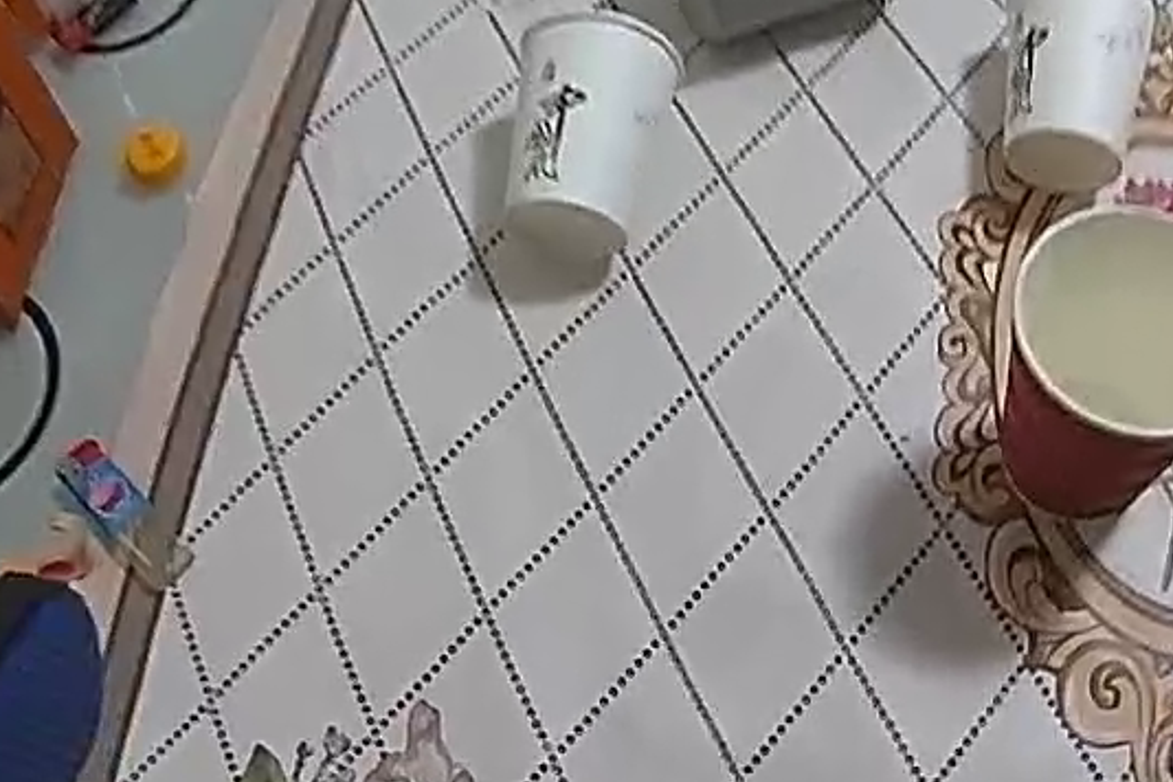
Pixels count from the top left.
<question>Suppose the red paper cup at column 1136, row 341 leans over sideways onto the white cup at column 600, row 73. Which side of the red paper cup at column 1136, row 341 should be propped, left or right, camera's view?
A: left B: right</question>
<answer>A</answer>
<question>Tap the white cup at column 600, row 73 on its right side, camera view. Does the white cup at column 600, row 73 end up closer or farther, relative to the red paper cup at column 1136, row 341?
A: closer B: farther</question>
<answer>B</answer>
